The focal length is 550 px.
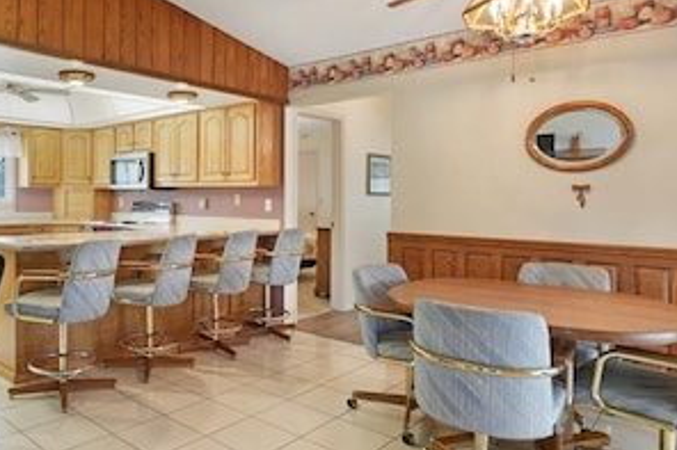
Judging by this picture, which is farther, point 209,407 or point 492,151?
point 492,151

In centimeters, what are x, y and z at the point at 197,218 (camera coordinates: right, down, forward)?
(-156, -8, 567)

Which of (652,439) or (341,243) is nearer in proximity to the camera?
(652,439)

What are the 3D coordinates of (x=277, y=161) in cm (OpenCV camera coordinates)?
(-60, -58, 493)

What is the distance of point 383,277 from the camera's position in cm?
320

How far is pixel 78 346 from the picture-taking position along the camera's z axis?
3.46 m

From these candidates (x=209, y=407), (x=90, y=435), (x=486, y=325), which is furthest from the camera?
(x=209, y=407)

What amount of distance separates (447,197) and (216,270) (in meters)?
1.87

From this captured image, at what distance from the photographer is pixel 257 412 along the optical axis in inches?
119

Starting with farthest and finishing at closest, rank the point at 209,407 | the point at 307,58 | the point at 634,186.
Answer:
the point at 307,58
the point at 634,186
the point at 209,407

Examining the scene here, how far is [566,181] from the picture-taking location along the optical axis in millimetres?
3849

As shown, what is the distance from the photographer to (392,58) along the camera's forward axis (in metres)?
4.41

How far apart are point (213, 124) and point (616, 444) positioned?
3.87m

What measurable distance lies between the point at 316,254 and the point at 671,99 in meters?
4.03

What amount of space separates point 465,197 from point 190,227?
261 cm

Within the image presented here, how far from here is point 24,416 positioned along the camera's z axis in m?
2.64

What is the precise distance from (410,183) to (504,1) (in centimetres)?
206

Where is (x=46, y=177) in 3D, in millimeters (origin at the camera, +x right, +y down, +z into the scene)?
(-3702, -605, 6206)

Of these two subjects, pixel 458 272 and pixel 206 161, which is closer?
pixel 458 272

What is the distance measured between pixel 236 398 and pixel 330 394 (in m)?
0.58

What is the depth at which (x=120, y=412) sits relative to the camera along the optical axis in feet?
9.30

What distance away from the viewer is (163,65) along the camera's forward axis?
3.68 m

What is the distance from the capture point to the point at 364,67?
4.55m
